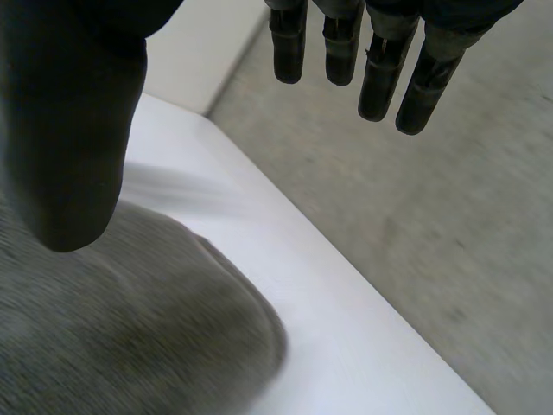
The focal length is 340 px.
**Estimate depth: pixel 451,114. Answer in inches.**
Roughly 24.1 in from the viewpoint.

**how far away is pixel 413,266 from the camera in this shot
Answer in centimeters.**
Depth: 62.9 cm.

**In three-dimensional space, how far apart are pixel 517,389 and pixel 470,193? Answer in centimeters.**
approx 31.5 cm

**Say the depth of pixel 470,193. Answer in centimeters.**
It's roughly 58.5 cm from the lens.

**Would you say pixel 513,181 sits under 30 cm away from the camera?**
No

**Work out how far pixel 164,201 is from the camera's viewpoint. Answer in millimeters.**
That's 481 mm.

